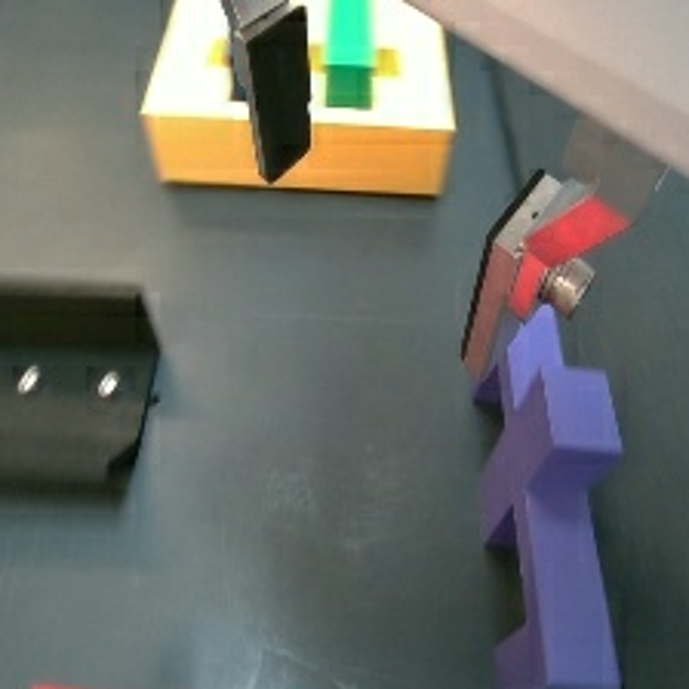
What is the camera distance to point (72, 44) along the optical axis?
18.75 inches

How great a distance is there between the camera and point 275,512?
28.4 centimetres

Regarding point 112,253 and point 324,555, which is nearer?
point 324,555

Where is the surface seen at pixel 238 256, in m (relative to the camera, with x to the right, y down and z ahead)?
(-0.081, -0.050, 0.367)

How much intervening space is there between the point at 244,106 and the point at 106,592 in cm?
26.2

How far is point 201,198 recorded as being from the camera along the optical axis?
0.392 meters

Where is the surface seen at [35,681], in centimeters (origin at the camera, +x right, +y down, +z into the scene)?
(-15.6, 12.7, 24.1)

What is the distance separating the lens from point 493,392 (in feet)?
1.025

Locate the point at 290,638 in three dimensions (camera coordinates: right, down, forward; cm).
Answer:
(-2.9, 11.7, 25.5)

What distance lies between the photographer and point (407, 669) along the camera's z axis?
251mm

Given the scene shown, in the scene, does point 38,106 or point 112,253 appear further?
point 38,106

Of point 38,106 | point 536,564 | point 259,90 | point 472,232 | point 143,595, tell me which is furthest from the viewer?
point 38,106

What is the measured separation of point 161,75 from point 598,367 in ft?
1.167

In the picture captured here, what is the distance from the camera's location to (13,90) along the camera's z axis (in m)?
0.442

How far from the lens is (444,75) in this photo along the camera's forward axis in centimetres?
38.6

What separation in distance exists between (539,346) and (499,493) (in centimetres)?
6.4

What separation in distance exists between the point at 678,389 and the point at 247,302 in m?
0.274

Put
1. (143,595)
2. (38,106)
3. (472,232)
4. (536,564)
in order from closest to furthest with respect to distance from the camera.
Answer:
(536,564)
(143,595)
(472,232)
(38,106)

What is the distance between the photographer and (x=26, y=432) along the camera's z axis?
11.49 inches

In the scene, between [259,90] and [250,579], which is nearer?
[259,90]

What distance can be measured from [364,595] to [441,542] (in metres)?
0.051

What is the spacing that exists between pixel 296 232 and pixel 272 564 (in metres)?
0.194

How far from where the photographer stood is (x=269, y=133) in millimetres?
160
